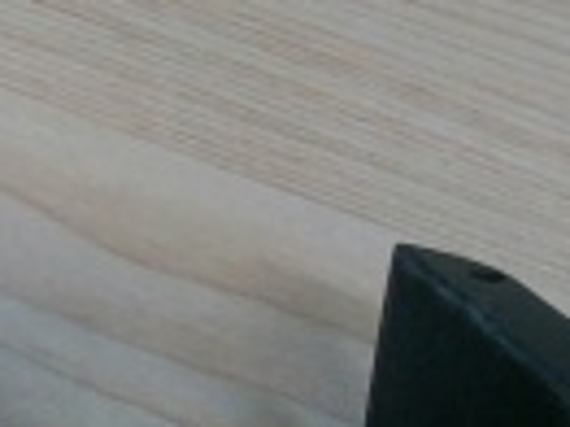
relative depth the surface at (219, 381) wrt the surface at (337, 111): -0.03 m.
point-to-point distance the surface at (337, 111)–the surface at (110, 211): 0.04 m.
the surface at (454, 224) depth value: 0.14 m.
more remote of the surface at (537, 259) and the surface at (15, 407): The surface at (537, 259).
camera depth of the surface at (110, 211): 0.12 m.
